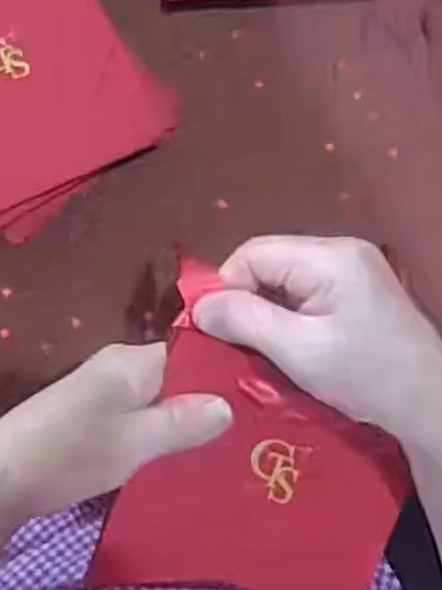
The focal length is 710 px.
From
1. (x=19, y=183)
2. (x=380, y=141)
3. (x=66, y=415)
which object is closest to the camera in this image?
(x=66, y=415)

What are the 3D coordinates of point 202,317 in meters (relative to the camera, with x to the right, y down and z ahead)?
(-0.010, 0.010, 0.327)

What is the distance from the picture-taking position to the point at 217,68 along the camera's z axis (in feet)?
1.499

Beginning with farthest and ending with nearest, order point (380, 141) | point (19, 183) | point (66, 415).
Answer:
point (380, 141), point (19, 183), point (66, 415)

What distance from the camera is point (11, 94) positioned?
0.422m

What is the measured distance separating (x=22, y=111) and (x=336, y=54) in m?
0.206

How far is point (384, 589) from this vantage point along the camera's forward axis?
1.506 feet

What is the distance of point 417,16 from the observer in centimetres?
48.0

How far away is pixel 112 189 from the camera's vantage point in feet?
1.419

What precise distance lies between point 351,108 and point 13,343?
0.260m

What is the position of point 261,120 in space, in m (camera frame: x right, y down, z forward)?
(0.024, -0.112, 0.461)

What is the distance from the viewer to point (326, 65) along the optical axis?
473mm

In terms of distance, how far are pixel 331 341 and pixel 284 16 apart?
0.853ft

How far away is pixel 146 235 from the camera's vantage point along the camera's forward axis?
1.428 feet

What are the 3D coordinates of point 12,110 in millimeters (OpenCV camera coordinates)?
(-129, -115, 422)

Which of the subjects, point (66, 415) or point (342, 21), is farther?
point (342, 21)

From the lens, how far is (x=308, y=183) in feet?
1.517

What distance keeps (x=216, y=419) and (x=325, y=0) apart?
0.975ft

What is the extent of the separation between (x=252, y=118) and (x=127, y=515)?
10.03 inches

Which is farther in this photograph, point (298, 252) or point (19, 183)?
point (19, 183)

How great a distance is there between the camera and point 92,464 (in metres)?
0.312

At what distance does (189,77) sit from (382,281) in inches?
8.30
